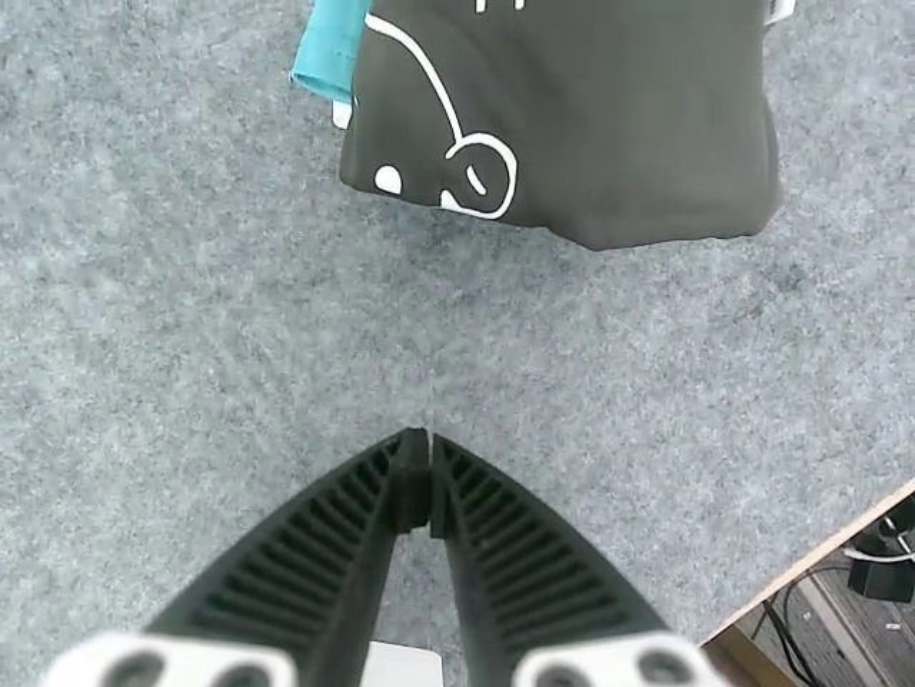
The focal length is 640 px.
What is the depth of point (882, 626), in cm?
106.4
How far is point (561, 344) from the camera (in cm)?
26.9
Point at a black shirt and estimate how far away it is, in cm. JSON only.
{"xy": [572, 116], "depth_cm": 20.9}
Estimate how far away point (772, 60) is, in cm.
26.9
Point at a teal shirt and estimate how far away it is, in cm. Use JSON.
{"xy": [322, 52], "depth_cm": 22.8}
